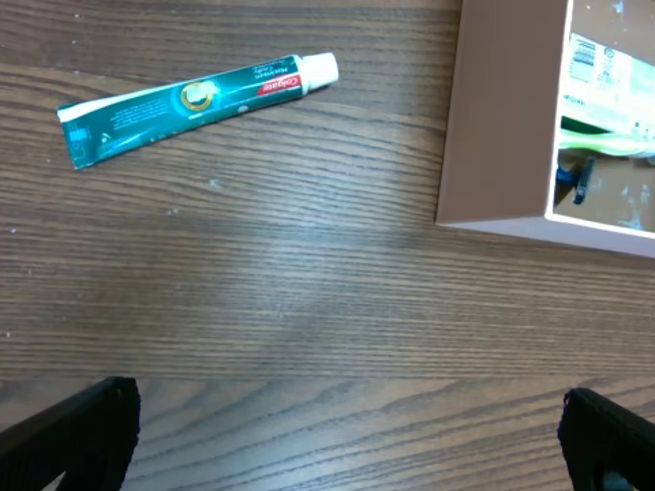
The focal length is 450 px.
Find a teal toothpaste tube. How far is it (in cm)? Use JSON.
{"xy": [116, 123], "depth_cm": 22.4}
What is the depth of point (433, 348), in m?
0.280
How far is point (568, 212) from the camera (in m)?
0.299
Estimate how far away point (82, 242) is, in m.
0.232
